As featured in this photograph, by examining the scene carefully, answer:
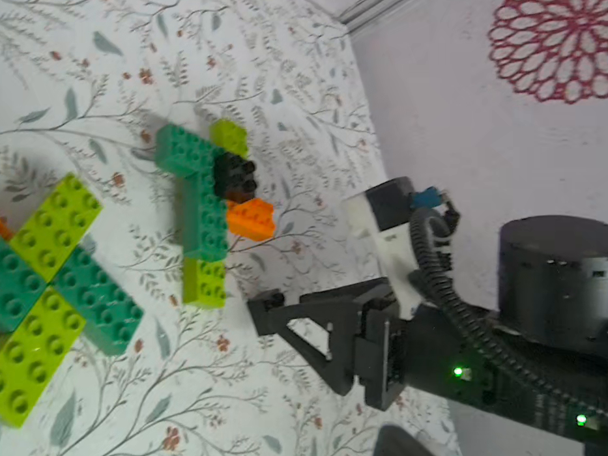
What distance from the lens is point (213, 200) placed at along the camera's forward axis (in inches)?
14.31

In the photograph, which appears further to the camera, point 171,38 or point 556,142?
point 556,142

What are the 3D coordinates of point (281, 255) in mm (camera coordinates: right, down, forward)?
(-30, 28, 490)

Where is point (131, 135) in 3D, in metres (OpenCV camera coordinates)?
(-0.146, -0.074, 0.347)

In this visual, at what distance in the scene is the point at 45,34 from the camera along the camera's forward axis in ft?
0.97

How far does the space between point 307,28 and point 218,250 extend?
0.48 m

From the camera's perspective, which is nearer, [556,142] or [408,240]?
[408,240]

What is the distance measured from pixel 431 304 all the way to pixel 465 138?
0.52m

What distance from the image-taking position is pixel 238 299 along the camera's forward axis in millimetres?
410

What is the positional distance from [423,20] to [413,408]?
599 millimetres

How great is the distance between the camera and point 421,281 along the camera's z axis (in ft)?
1.14

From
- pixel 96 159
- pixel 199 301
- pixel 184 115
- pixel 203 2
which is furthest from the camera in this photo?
pixel 203 2

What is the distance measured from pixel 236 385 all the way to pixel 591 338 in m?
0.23

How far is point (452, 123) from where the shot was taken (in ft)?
2.70

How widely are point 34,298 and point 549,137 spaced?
0.74 metres

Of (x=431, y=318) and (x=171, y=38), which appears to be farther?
(x=171, y=38)

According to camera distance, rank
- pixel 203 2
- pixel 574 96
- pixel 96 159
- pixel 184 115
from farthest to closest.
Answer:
pixel 574 96, pixel 203 2, pixel 184 115, pixel 96 159

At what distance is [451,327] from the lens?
345mm

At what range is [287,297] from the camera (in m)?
0.47

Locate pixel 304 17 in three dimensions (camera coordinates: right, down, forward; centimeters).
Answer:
(-0.4, -31.7, 71.4)

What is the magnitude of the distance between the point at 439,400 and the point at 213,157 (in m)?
0.52

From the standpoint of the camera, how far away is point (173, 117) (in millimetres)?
395

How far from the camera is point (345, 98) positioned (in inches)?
29.82
